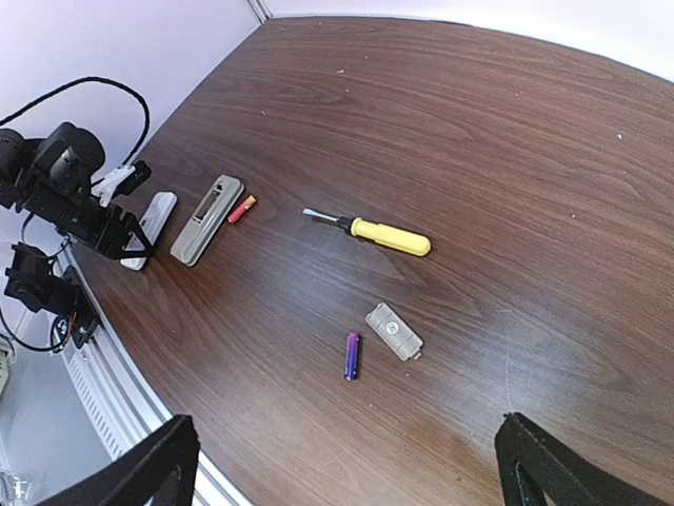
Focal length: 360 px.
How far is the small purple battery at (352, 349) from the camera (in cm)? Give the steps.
Physical size ≈ 4.3 cm
Opposite edges: (350, 380), (354, 332)
Size in the image = √((354 - 350)² + (380 - 332)²) = 48 px
Distance = focal length × physical size / size in the image = 360 × 4.3 / 48 = 32.2 cm
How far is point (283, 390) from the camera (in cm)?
32.7
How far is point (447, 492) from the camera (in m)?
0.238
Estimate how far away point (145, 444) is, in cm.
7.1
